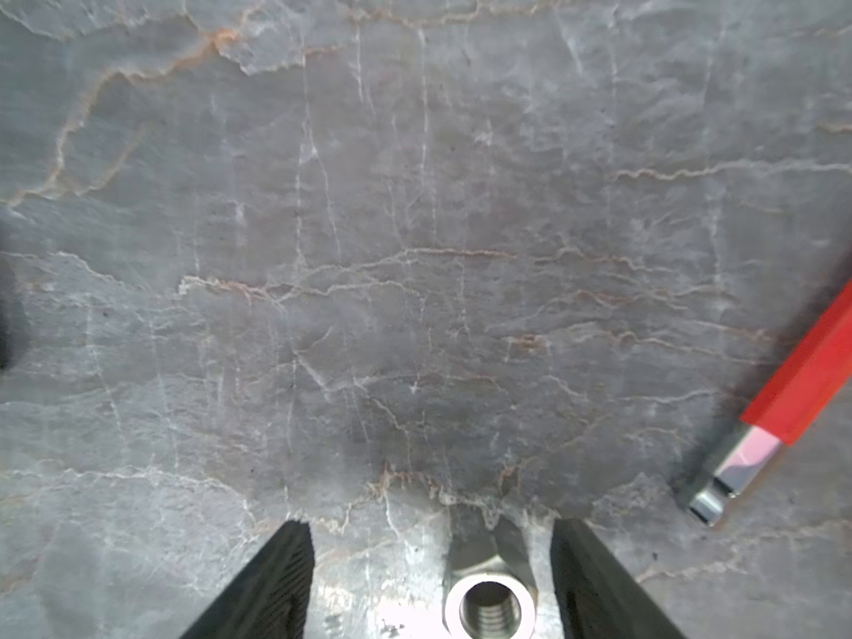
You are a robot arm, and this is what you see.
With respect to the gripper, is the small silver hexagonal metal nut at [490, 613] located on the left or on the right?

right

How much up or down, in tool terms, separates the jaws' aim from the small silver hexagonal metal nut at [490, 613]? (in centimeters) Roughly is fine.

2 centimetres down

